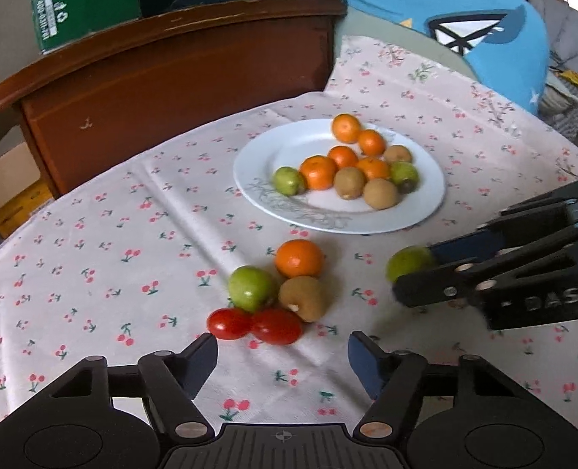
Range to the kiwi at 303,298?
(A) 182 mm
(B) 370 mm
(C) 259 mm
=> (A) 182 mm
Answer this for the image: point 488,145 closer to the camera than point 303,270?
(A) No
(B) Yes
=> (A) No
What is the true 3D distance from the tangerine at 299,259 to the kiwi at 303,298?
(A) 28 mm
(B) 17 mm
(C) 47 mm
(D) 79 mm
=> (A) 28 mm
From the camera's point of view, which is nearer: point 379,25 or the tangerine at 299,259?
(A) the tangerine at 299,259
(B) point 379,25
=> (A) the tangerine at 299,259
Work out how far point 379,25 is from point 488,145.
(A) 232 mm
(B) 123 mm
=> (A) 232 mm
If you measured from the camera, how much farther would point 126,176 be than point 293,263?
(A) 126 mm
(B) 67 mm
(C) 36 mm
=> (A) 126 mm
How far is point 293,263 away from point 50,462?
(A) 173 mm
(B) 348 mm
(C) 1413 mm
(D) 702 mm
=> (A) 173 mm
